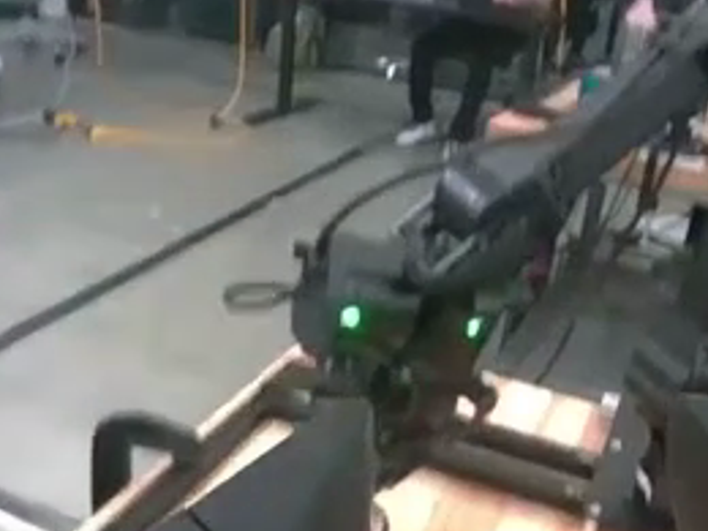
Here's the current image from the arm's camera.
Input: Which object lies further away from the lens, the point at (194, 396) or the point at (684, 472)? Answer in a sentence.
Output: It's the point at (194, 396).
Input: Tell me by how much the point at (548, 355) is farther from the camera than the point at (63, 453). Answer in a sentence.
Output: Depth difference is 0.35 meters.
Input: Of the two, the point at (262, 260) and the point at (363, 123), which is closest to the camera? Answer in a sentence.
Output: The point at (262, 260) sits closer.
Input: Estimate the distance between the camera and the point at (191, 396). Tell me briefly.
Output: 2.52 meters from the camera.
